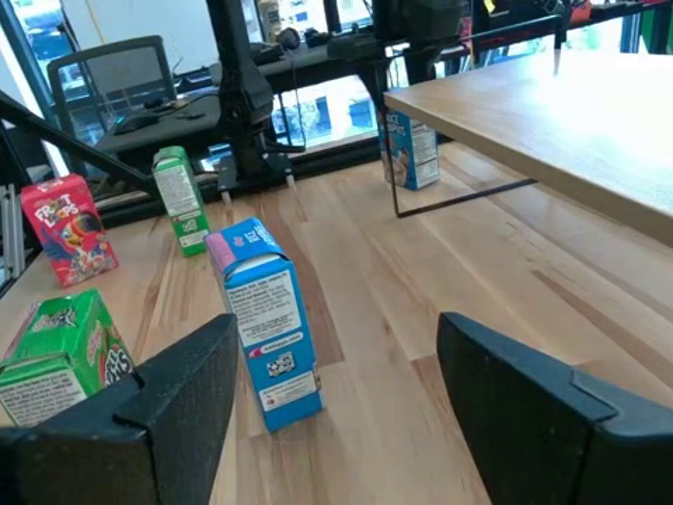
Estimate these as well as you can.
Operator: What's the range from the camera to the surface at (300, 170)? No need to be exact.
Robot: 0.76 m
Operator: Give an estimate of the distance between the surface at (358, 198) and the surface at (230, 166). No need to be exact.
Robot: 0.28 m
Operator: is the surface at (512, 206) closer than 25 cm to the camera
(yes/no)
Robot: no
